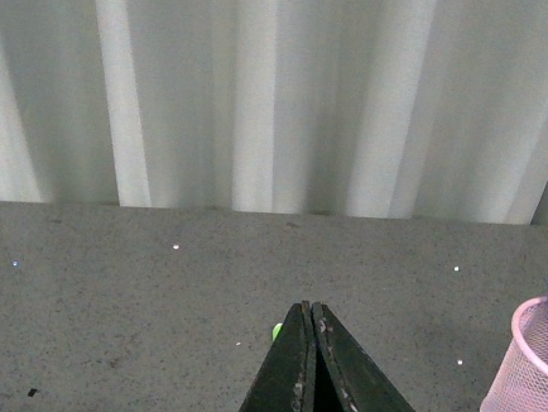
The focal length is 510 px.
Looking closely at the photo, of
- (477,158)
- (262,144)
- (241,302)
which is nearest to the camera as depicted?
(241,302)

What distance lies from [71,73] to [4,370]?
35.4 centimetres

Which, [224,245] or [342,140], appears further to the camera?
[342,140]

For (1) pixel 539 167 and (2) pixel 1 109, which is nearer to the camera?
(2) pixel 1 109

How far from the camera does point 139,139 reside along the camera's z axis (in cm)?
57.8

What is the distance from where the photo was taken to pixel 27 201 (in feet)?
2.083

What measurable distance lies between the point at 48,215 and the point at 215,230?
0.208 metres

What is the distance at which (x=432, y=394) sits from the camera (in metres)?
0.411

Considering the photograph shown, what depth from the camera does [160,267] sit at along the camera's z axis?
0.533 m

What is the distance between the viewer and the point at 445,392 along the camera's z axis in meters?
0.414

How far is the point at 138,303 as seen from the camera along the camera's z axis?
481 millimetres

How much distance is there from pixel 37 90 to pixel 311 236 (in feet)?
1.203

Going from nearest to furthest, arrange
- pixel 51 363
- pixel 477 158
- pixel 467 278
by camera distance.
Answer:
1. pixel 51 363
2. pixel 467 278
3. pixel 477 158

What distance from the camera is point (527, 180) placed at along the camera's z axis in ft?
2.017

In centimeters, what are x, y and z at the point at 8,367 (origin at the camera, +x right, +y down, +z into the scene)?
(-21.9, 13.3, 40.2)

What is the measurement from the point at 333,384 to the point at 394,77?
0.511 m

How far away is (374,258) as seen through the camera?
575mm

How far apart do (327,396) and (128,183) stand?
1.903 feet

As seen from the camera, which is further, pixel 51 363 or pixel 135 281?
pixel 135 281

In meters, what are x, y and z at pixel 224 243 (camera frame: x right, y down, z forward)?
(-0.058, 0.043, 0.582)

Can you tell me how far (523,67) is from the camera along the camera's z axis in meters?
0.561

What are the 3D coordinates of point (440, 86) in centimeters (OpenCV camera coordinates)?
(18.2, -13.1, 56.2)
